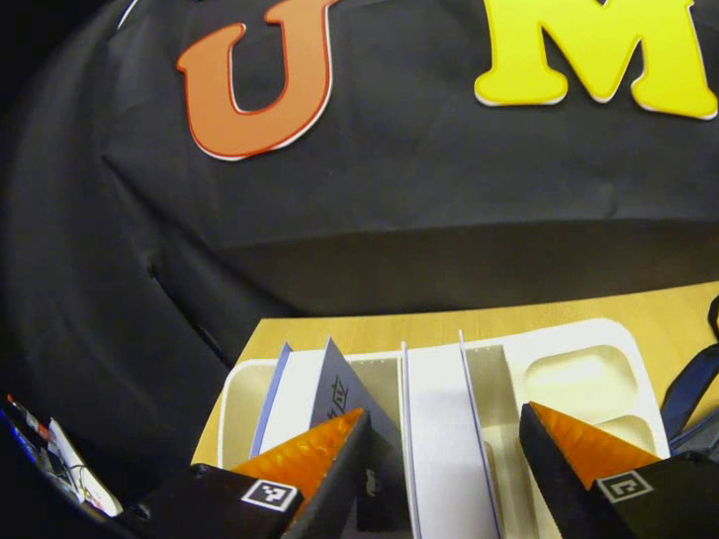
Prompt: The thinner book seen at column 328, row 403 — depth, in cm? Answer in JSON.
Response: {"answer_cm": 15.7}

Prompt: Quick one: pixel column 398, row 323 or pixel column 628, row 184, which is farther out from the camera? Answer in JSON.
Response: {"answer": "pixel column 398, row 323"}

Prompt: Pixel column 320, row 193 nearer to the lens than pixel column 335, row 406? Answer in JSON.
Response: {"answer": false}

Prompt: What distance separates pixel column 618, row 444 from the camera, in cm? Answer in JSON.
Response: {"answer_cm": 6.9}

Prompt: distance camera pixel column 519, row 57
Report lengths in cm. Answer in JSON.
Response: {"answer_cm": 24.2}

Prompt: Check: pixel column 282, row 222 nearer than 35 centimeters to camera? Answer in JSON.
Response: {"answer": false}

